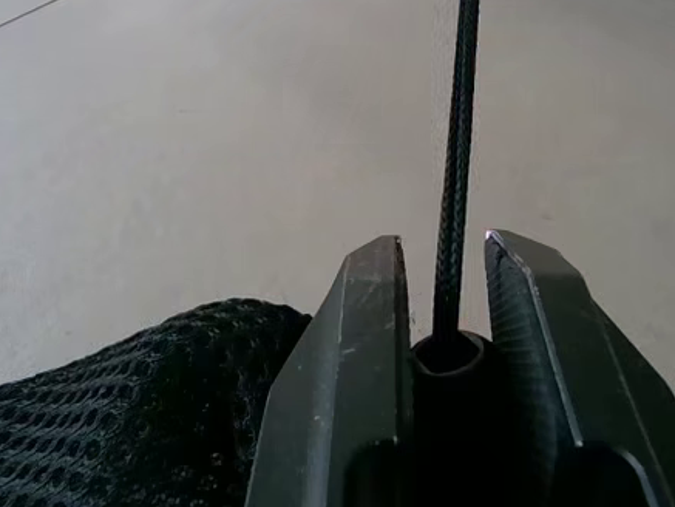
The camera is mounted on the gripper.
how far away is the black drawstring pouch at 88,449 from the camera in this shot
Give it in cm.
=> 9.7 centimeters
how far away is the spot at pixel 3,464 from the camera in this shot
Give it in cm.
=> 10.6 centimeters
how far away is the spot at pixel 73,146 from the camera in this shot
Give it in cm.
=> 20.0 centimeters
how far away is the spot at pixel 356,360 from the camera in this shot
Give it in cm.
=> 6.5 centimeters
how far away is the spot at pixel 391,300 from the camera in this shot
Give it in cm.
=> 7.3 centimeters
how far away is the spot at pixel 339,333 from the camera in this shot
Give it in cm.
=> 6.9 centimeters
